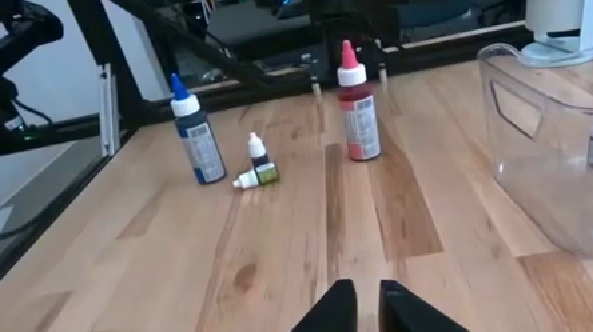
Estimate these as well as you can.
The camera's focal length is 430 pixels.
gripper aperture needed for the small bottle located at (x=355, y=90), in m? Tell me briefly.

Looks like 0.034 metres.

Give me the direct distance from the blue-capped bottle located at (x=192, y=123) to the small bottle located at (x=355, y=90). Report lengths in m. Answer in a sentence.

That's roughly 0.175 metres.

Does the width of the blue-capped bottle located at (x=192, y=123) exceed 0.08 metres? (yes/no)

no

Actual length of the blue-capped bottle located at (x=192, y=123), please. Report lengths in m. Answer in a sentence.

It's about 0.120 metres long.

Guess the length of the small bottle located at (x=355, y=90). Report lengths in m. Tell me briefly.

0.119 metres or so.

